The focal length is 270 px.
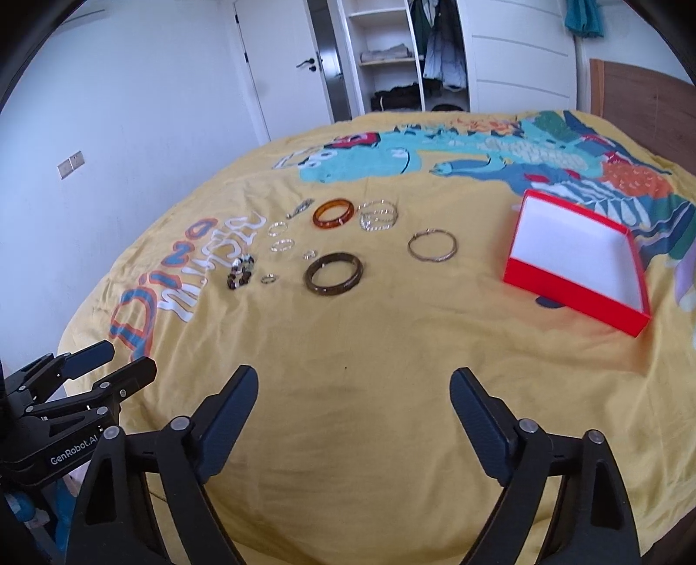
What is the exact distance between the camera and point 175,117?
123.3 cm

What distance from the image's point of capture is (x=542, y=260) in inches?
11.41

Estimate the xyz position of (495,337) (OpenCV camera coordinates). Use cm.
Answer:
(13.6, 3.9, 23.2)

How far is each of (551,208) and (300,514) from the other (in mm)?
501

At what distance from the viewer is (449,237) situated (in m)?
0.357

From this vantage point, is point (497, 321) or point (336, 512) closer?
point (336, 512)

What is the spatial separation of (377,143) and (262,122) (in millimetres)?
1939

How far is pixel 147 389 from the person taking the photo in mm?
246

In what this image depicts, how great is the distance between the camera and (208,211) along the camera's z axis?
60.3cm

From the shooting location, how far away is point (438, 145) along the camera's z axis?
0.645 meters

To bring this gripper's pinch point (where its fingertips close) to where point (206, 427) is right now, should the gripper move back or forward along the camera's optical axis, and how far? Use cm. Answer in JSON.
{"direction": "back", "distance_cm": 6.4}

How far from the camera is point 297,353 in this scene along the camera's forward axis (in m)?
0.259

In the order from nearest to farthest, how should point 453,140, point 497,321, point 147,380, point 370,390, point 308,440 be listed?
point 147,380 < point 308,440 < point 370,390 < point 497,321 < point 453,140

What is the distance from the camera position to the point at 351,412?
0.685 ft

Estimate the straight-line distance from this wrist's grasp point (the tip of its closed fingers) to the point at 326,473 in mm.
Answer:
113

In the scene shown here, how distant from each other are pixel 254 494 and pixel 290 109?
234.7cm

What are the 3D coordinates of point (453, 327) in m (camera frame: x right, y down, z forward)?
(0.098, 0.030, 0.252)

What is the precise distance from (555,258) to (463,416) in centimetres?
32.1

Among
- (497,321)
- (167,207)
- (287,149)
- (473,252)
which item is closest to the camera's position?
(497,321)

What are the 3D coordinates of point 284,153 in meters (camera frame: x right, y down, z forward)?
(-0.260, -0.535, 0.878)

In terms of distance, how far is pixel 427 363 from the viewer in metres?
0.231

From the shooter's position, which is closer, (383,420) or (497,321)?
(383,420)

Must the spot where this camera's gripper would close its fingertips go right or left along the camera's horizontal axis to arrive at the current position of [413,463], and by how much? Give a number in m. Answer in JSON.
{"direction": "right", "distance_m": 0.044}

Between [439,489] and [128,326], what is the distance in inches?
18.97

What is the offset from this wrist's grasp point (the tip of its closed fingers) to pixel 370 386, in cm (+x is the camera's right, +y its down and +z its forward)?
(1.3, 4.1, 9.5)

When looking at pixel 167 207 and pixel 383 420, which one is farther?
pixel 167 207

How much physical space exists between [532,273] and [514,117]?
114.6 centimetres
